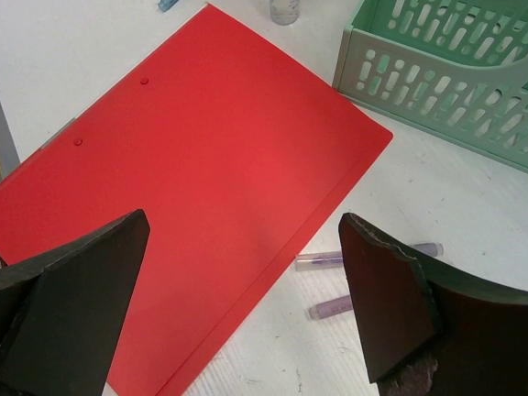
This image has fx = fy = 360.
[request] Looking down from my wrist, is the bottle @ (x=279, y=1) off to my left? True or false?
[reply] false
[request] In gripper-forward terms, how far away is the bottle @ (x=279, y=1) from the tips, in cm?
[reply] 29.2
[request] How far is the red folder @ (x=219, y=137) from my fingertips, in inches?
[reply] 7.8
